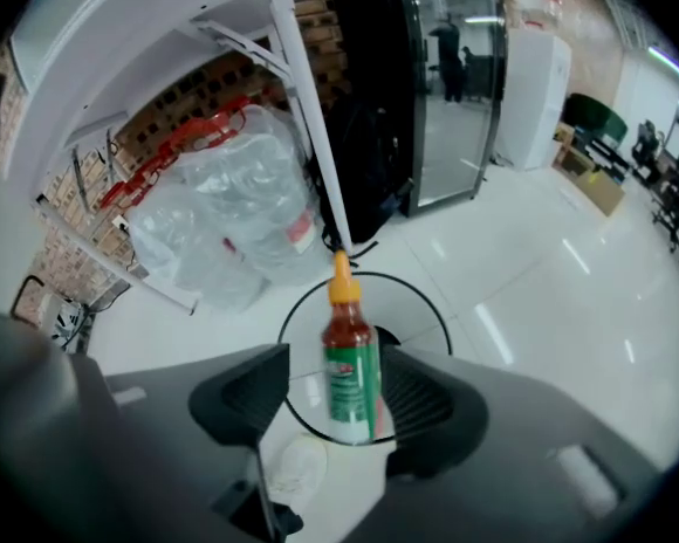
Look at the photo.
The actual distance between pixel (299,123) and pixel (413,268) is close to 25 inches.
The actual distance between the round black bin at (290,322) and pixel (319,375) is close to 7 inches.
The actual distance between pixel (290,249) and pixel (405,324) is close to 15 inches.
